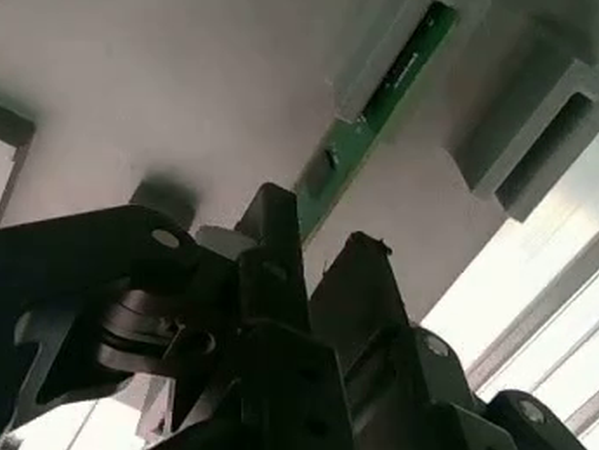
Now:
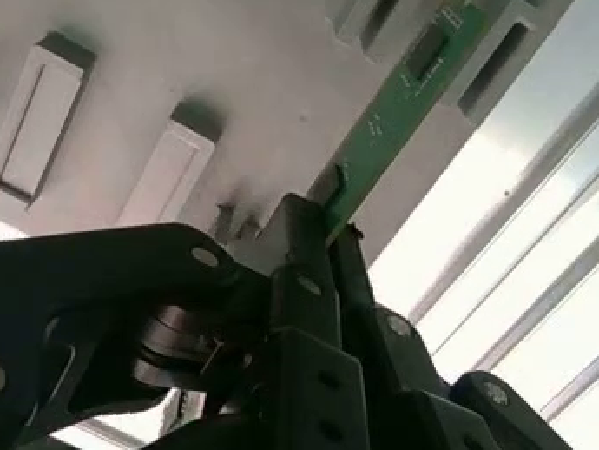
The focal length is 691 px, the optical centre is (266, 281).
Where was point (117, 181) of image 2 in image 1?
hidden
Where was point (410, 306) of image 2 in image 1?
hidden
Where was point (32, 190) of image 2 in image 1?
out of view
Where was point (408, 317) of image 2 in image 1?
hidden
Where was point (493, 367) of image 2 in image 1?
out of view
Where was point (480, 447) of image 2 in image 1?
on the gripper
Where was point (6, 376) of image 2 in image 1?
on the gripper
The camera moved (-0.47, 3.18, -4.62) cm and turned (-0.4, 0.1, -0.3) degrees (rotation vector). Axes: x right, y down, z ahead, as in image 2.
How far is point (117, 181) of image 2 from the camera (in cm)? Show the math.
Match in image 1: hidden, so can't triangulate
Depth ≈ 24.5 cm
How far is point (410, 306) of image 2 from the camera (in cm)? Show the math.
Match in image 1: hidden, so can't triangulate
Depth ≈ 27.5 cm
